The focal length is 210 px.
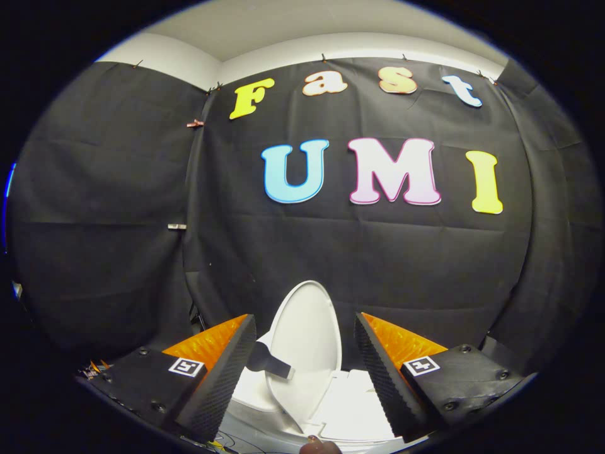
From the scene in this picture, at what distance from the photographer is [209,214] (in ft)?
3.49

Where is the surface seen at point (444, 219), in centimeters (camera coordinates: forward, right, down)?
(63.1, 52.0, -3.7)

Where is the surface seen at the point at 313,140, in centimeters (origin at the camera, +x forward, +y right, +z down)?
(86.8, 4.8, -45.1)

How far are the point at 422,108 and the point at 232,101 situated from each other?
1.18 meters

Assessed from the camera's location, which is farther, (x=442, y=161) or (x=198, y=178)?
(x=198, y=178)

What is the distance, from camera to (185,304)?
108.0cm

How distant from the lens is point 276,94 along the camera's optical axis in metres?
1.00

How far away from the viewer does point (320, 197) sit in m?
0.83

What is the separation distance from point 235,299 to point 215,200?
62.4 cm

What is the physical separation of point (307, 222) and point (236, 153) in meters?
0.62

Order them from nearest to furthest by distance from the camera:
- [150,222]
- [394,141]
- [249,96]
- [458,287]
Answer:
[458,287], [394,141], [150,222], [249,96]

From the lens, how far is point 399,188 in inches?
27.70

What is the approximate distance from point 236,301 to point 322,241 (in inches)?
24.45

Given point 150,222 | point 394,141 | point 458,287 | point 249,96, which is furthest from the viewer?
point 249,96

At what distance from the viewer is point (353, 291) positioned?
2.502 feet

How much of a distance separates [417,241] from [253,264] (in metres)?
0.73

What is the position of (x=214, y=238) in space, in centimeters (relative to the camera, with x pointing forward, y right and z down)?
(104.4, -47.5, 6.4)

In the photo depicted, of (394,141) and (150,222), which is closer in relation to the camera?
(394,141)

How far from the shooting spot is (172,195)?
106.0cm

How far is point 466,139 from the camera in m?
0.61

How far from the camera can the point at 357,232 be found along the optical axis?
2.492ft

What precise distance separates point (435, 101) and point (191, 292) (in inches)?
72.08

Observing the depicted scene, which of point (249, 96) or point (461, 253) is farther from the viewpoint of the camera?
point (249, 96)
